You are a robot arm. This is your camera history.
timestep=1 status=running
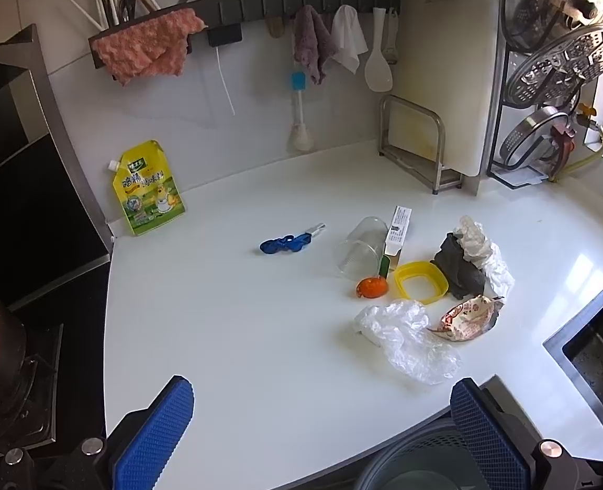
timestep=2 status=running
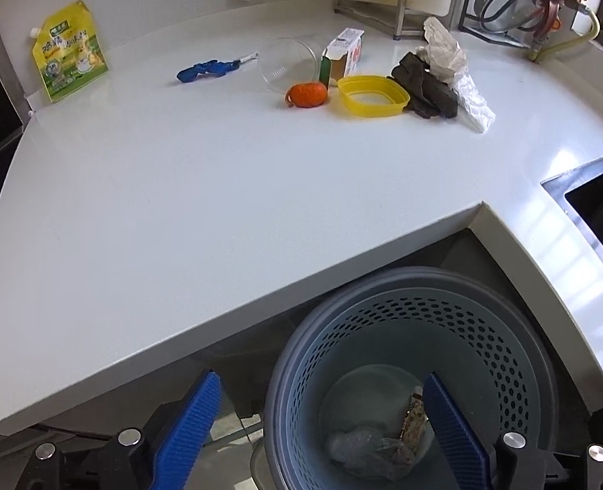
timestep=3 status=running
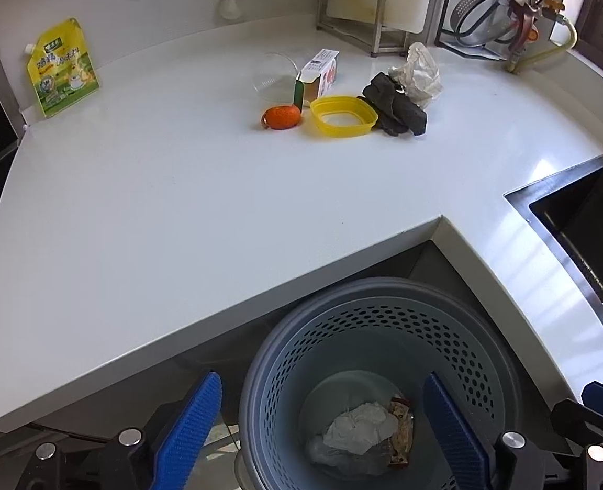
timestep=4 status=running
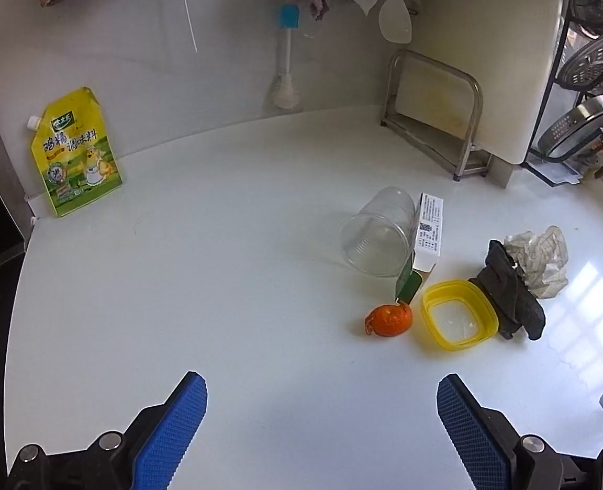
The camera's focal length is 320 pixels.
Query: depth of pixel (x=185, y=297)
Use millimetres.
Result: 299 millimeters
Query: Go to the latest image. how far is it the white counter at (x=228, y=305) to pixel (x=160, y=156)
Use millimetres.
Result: 314 millimeters
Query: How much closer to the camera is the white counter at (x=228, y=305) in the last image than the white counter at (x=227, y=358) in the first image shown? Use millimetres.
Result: 92 millimeters
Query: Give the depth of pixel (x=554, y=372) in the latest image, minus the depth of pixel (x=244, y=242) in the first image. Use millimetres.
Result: -333 millimeters
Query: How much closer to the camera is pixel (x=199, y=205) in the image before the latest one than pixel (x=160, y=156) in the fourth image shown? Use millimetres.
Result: 194 millimeters
